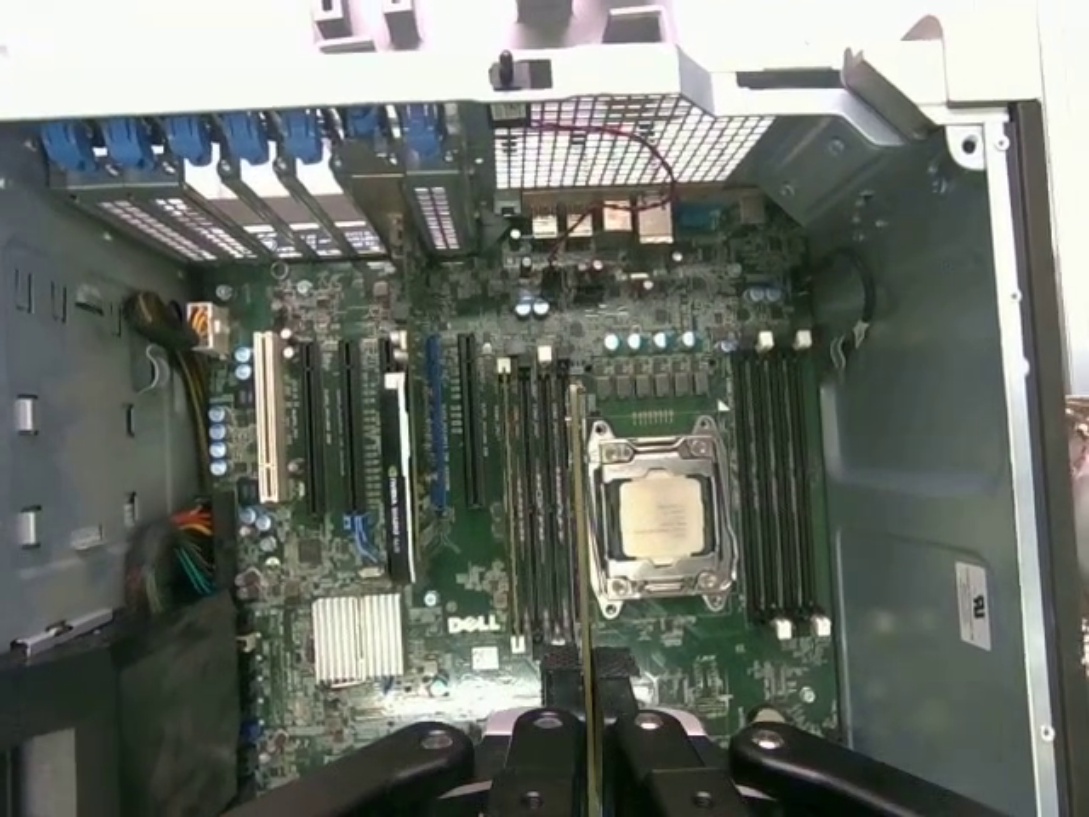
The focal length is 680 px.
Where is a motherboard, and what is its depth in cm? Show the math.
Pixel: (674, 477)
Opposite edges: (238, 515), (819, 458)
Size in the image = √((819 - 238)² + (515 - 458)²) = 584 px
Physical size ≈ 30.5 cm
Distance = focal length × physical size / size in the image = 680 × 30.5 / 584 = 35.5 cm
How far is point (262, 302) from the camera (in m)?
0.353
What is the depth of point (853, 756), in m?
0.104
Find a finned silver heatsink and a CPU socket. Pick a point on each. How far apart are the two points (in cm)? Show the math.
Finned silver heatsink: pixel (358, 628), depth ≈ 33.9 cm
CPU socket: pixel (664, 543), depth ≈ 34.9 cm
Gap in the image plane ≈ 16.1 cm
Depth gap = 34.9 - 33.9 = 1.0 cm
Total distance = √(gap in the image plane² + depth gap²) = √(16.1² + 1.0²) = 16.1 cm
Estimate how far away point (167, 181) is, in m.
0.245
